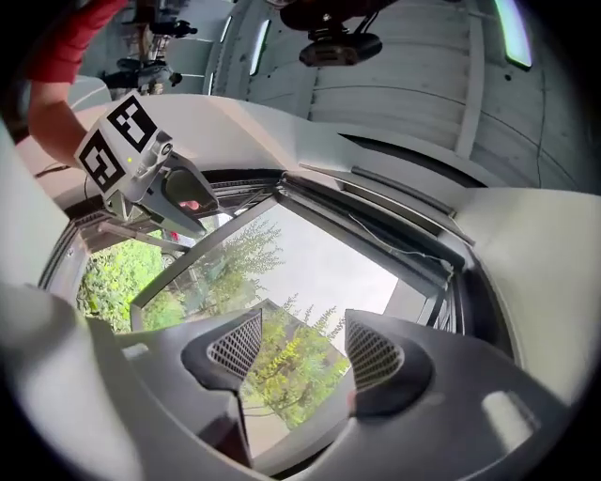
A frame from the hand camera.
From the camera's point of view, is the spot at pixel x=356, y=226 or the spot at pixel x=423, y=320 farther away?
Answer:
The spot at pixel x=356, y=226
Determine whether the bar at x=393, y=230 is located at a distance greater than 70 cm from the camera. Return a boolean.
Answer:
False
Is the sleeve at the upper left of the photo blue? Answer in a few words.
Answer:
No, it's red.
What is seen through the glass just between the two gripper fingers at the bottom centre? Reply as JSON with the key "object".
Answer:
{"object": "green leafy plant"}
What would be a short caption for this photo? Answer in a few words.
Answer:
Gripper facing an open window
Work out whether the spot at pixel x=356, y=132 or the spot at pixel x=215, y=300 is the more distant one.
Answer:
The spot at pixel x=356, y=132
